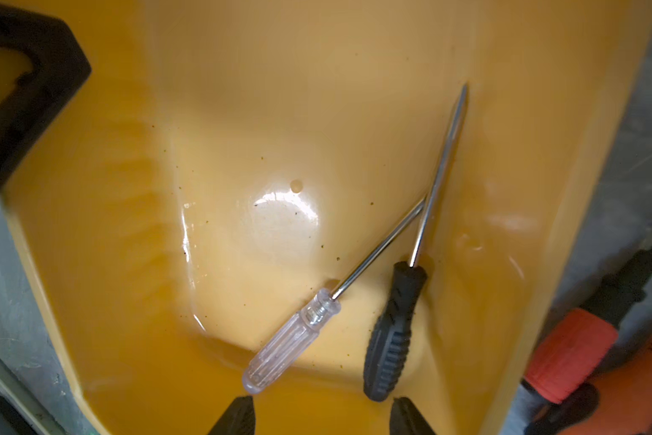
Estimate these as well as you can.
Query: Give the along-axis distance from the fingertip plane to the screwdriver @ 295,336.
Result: 5.4 cm.
